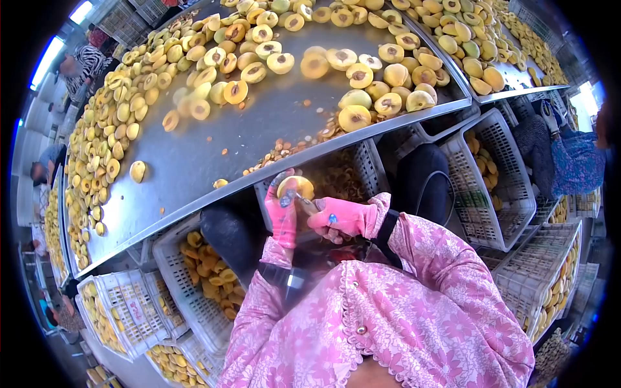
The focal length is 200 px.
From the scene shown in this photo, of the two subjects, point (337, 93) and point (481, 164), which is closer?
point (337, 93)

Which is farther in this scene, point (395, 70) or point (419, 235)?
point (395, 70)

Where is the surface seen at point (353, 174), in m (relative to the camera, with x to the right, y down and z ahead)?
(0.147, -0.079, 0.743)

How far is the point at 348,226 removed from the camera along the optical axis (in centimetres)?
32.8

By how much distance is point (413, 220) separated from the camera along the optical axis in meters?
0.312

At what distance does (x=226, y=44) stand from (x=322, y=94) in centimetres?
40.8

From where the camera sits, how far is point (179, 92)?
1.582 feet

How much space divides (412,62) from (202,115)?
1.953 ft

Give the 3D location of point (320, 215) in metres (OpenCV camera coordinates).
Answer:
(0.010, 0.035, 0.342)

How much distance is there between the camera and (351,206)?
0.336 m

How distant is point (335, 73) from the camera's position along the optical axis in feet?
1.463

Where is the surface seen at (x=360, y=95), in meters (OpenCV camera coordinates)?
(0.102, -0.223, 0.398)

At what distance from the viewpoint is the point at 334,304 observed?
0.738 ft

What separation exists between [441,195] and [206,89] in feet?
2.153

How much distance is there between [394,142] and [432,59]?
421mm

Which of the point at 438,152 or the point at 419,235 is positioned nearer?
the point at 419,235

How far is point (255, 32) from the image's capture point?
441 millimetres

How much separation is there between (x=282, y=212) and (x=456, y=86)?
56.6cm

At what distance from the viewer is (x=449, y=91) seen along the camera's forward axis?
0.416m

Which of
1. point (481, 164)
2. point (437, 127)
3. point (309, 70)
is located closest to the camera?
point (309, 70)

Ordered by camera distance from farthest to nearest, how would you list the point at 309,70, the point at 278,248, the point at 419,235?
the point at 309,70 > the point at 278,248 > the point at 419,235

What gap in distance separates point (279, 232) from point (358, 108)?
29.4 centimetres

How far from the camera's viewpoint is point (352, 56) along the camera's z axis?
0.406 metres
